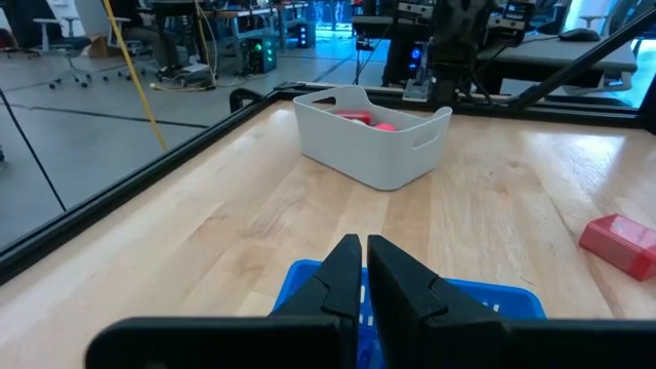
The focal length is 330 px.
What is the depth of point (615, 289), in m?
0.28
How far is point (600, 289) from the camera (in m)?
0.28
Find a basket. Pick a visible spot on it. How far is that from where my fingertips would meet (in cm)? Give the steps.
Where the fingertips would meet: pixel (361, 245), depth ≈ 11.0 cm
Basket: pixel (383, 158), depth ≈ 38.8 cm
Forward = object depth - fingertip depth = 38.8 - 11.0 = 27.8 cm
Right of the fingertips ≈ 5.2 cm
Down from the fingertips ≈ -5.3 cm
Total distance = √(forward² + right² + down²) = √(27.8² + 5.2² + (-5.3)²) = 28.8 cm
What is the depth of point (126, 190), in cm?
40.1
